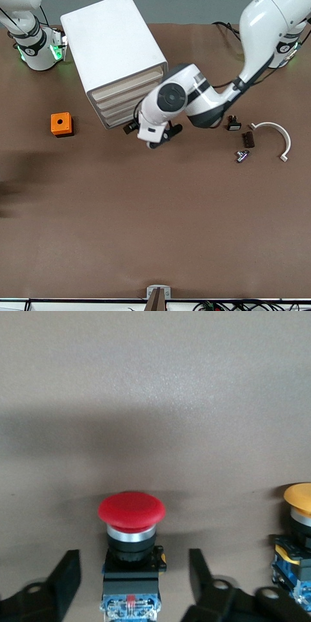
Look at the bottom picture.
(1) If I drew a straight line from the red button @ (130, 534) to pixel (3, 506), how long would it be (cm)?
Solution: About 8.5 cm.
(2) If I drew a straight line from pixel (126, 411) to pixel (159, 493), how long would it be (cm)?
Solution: About 5.6 cm.
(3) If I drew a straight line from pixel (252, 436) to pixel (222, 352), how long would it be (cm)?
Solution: About 5.4 cm.
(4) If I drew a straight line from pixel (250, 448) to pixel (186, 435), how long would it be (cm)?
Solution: About 4.2 cm.
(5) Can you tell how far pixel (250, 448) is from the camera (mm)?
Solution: Approximately 161 mm.
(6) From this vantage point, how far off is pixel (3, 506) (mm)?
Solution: About 155 mm from the camera.
